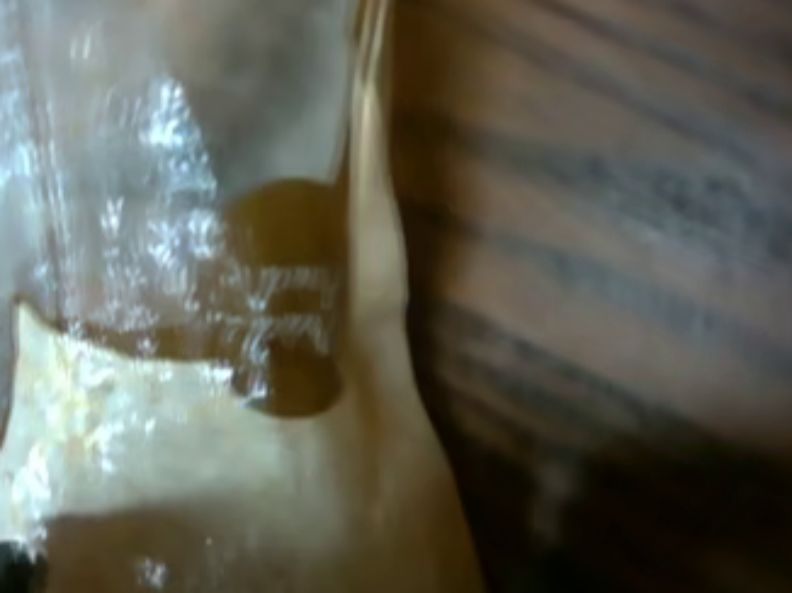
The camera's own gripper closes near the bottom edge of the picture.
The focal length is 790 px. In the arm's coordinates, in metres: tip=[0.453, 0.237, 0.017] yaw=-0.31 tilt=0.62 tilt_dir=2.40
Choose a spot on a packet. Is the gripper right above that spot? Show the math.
Packet: pixel (44, 54)
Going straight down, the gripper lands at: (292, 587)
Offset right in the picture: about -0.025 m
Offset up in the picture: about 0.062 m
Picture right, in the arm's axes = (cos(yaw), sin(yaw)) = (cos(-0.31), sin(-0.31)) = (0.952, -0.305)
Picture up, in the arm's axes = (-sin(yaw), cos(yaw)) = (0.305, 0.952)
Move = offset right * picture right + offset up * picture up = -0.025 * (0.952, -0.305) + 0.062 * (0.305, 0.952) = (-0.005, 0.067) m
Goal = tip + move = (0.453, 0.237) + (-0.005, 0.067) = (0.448, 0.304) m
Distance to move = sqrt((-0.005)^2 + 0.067^2) = 0.067 m
Lined up (within 0.02 m)? 0.067 >= 0.02, so no
